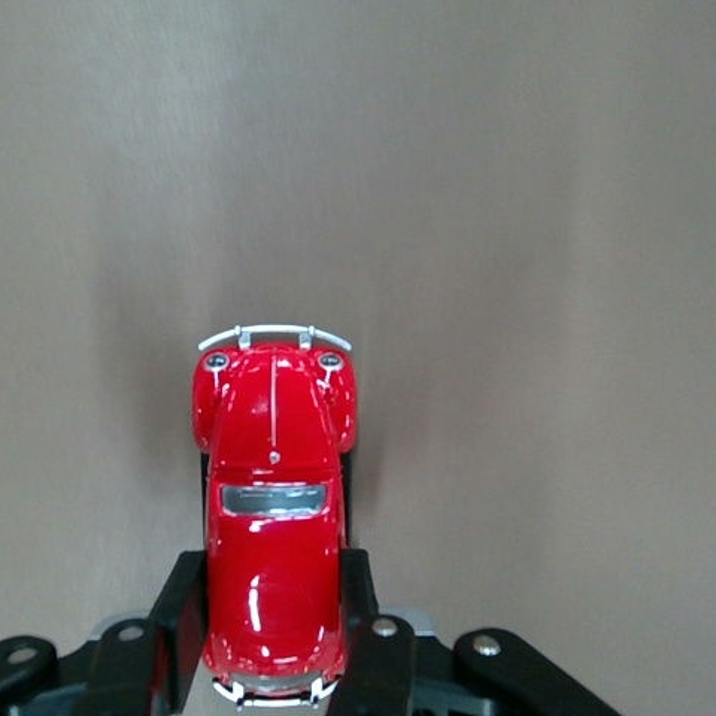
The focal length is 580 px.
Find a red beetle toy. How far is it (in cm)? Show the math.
Location: (273, 402)
Opposite edges: (205, 516), (346, 516)
Size in the image = 346 - 205 = 141 px
Actual size ≈ 3.6 cm
Distance from the camera = focal length * actual size / size in the image = 580 * 3.6 / 141 = 14.8 cm
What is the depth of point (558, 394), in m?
0.18
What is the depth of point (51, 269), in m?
0.16
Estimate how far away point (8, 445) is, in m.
0.17
